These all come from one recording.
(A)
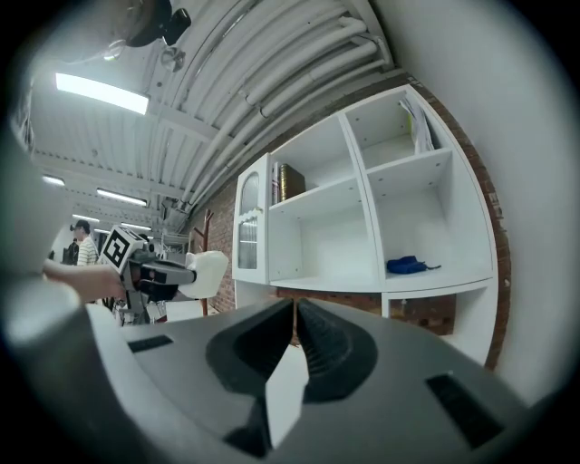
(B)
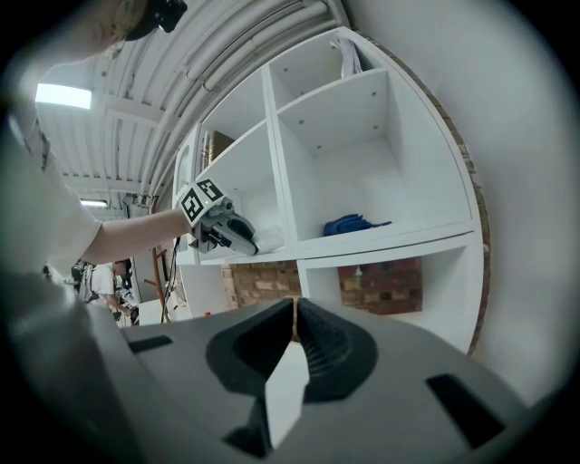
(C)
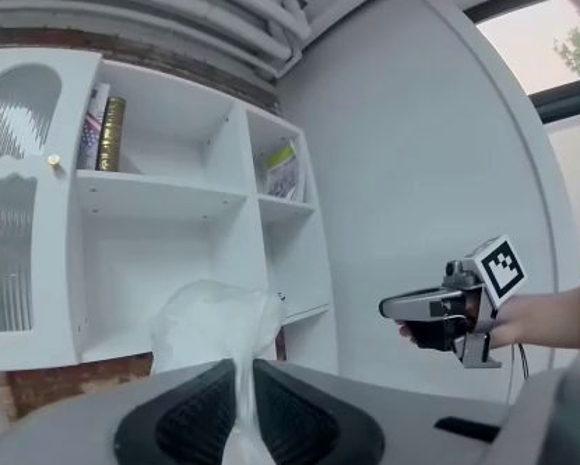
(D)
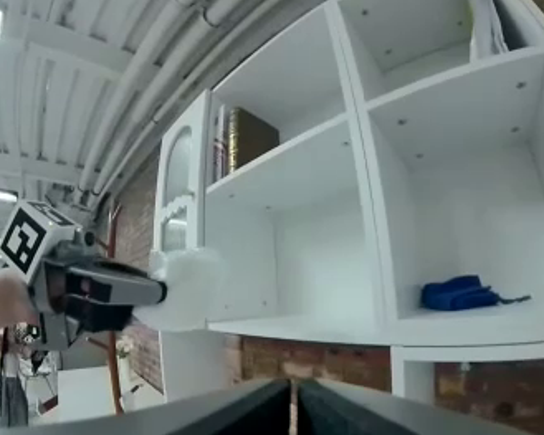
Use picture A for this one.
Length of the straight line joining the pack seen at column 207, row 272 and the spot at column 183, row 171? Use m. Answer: 2.89 m.
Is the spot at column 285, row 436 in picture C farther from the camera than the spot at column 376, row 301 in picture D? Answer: No.
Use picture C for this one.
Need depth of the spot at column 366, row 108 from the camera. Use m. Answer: 1.01 m.
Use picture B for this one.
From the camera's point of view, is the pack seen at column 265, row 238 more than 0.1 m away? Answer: Yes.
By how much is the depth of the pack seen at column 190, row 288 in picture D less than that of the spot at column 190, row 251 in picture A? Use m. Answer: 2.40 m.
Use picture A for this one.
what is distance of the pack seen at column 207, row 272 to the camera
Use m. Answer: 0.24 m.
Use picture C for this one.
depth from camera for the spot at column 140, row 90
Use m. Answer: 0.43 m.
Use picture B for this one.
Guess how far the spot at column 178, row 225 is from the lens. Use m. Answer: 0.25 m.
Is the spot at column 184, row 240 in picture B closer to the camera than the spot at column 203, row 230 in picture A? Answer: Yes.
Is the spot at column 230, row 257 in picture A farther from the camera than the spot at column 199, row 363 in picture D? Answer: Yes.
